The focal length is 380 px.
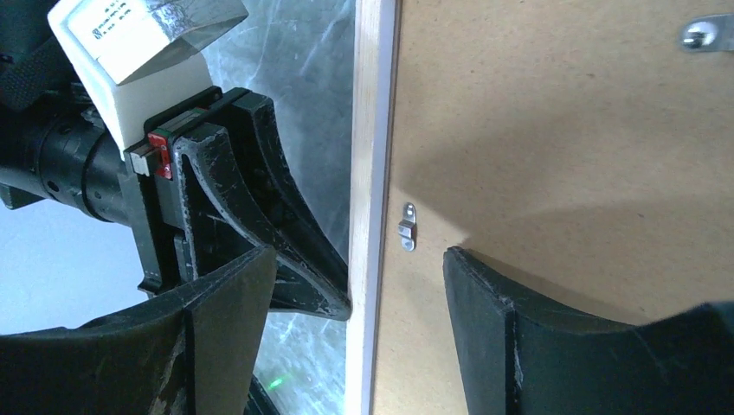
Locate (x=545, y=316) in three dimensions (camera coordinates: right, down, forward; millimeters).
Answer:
(35, 22, 76)

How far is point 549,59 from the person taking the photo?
0.12 metres

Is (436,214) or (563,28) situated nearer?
(563,28)

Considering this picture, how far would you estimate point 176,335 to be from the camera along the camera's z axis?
75 mm

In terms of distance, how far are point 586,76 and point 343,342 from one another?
0.22 m

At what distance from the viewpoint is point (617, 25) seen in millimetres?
102

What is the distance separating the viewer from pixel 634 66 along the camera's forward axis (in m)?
0.10

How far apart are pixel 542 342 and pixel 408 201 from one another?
4.37 inches

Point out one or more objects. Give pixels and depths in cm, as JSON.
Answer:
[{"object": "turn clip", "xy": [407, 226], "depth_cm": 17.3}]

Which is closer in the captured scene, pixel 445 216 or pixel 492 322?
pixel 492 322

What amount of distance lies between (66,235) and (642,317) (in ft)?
2.03

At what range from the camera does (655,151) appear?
0.335 feet

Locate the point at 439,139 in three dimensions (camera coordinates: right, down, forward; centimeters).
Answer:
(2.7, -2.7, 15.4)

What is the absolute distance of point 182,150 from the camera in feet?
0.48

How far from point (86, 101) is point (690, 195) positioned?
249mm

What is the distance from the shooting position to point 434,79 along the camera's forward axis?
0.15 metres

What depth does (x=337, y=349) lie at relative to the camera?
0.27 meters

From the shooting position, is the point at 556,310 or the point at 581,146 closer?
the point at 556,310
